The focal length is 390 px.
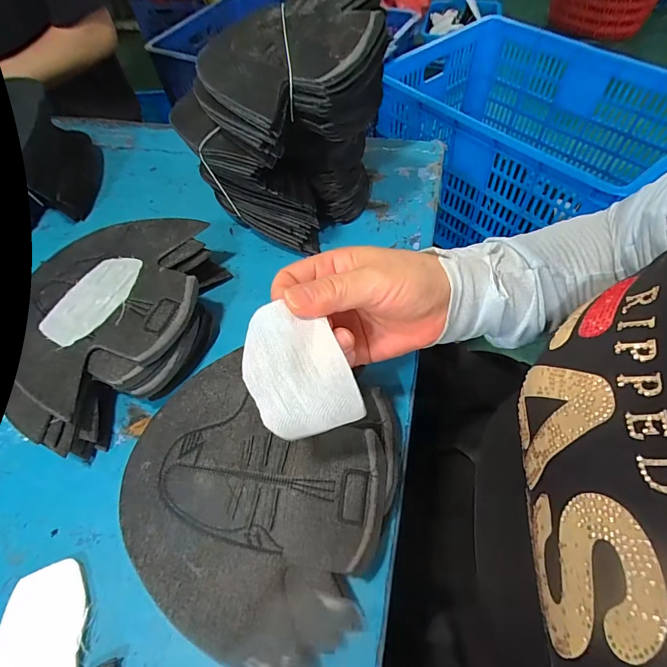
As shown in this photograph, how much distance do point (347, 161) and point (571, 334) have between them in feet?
1.017

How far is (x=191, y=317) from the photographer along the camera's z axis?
0.336m

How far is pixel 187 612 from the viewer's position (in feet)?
0.741

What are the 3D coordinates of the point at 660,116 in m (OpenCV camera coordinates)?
(0.750, -0.497, 0.894)

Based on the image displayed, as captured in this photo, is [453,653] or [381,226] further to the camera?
[381,226]

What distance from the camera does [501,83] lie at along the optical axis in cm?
112.5

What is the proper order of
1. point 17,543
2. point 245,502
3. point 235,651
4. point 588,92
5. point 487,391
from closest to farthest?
point 235,651
point 245,502
point 17,543
point 487,391
point 588,92

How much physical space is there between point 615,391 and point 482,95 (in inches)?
50.64

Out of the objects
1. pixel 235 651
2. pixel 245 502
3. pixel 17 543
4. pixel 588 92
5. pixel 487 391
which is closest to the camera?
pixel 235 651

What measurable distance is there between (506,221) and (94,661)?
0.913m

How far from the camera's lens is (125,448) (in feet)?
1.041

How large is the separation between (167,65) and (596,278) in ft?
3.840

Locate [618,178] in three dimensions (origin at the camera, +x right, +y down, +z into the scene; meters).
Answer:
(0.720, -0.392, 0.984)

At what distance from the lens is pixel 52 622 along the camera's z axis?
0.249 meters

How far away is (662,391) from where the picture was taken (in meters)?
0.154

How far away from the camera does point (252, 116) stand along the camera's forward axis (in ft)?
0.961

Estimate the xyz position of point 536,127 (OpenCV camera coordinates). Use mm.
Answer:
(575, -583, 1101)

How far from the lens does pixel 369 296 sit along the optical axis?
220 millimetres

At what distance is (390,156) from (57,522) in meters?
0.509

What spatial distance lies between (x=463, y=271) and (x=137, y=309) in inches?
10.48

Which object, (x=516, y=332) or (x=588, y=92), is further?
(x=588, y=92)

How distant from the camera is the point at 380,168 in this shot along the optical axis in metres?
0.495

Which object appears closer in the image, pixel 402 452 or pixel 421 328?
pixel 421 328
